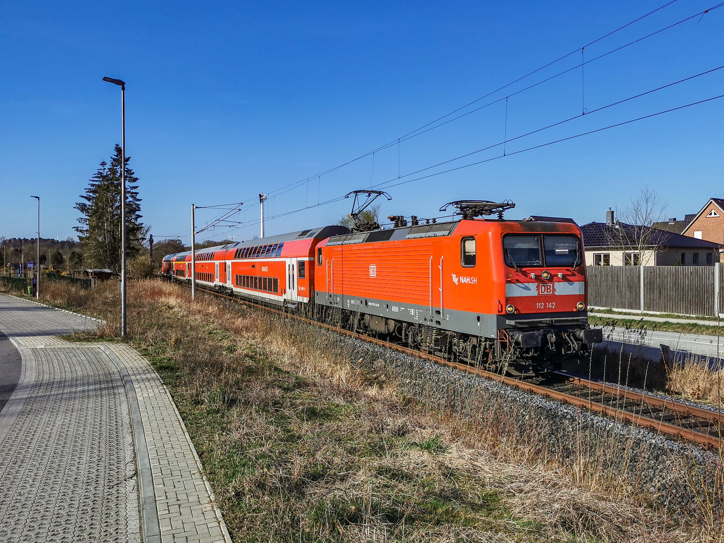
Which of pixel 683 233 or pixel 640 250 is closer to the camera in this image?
pixel 640 250

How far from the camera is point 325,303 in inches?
732

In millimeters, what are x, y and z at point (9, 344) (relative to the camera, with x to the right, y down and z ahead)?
(-10023, 2076, 15512)

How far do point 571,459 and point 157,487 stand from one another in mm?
4325

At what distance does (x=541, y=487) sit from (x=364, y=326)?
11.6 m

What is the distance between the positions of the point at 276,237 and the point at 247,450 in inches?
741

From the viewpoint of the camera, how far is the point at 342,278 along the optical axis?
55.8 ft

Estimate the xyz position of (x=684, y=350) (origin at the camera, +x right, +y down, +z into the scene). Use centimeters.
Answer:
(808, 198, 1321)

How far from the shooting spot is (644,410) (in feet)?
26.5

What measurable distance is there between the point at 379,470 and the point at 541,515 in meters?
1.72

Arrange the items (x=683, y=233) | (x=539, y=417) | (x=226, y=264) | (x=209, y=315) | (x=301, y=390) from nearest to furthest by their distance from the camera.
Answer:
(x=539, y=417) → (x=301, y=390) → (x=209, y=315) → (x=226, y=264) → (x=683, y=233)

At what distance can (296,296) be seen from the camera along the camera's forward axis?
20.8 m

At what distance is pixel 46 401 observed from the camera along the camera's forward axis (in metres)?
9.14

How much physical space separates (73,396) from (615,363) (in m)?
11.3

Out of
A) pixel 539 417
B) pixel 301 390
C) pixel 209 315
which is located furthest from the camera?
pixel 209 315

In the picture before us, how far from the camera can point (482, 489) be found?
513 centimetres

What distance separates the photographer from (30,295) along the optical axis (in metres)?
34.6

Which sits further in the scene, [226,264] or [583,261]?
[226,264]

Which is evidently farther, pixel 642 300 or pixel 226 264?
pixel 226 264

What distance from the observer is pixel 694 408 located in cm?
764

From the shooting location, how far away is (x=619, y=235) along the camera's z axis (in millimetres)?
29100

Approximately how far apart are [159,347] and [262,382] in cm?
581

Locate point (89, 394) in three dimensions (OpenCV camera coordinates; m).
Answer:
(-4.78, 2.16, 9.53)
